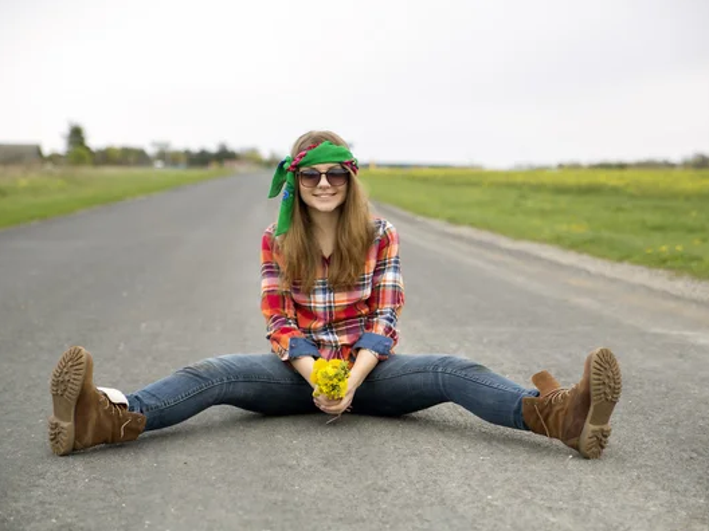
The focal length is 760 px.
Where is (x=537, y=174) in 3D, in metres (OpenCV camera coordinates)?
(10.69, -5.29, 44.48)

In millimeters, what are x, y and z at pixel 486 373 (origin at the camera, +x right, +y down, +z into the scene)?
(607, 496, 3501)

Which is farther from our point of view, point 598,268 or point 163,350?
point 598,268

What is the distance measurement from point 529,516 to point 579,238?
1132 cm

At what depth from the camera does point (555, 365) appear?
16.4 feet

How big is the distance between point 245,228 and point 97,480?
1361 centimetres

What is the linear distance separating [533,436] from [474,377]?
398 millimetres

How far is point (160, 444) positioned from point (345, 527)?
3.99 ft

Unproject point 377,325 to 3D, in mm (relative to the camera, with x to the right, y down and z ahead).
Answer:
(113, 287, 3669)

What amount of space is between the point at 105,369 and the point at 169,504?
236cm

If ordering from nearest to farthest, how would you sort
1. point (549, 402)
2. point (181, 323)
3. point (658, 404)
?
point (549, 402) < point (658, 404) < point (181, 323)

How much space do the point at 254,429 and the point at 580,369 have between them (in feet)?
7.58

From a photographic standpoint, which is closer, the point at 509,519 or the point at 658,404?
the point at 509,519

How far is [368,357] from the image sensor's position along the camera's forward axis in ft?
11.7

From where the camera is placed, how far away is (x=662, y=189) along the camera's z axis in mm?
26366

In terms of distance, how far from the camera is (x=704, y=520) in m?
2.59

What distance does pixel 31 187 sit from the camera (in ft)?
98.4

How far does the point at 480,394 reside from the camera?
11.3 feet

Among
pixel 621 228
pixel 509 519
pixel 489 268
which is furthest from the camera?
pixel 621 228

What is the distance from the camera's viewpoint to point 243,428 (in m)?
3.65

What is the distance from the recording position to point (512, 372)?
4.79m

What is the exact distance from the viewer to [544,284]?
882 cm

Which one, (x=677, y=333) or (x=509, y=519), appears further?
(x=677, y=333)
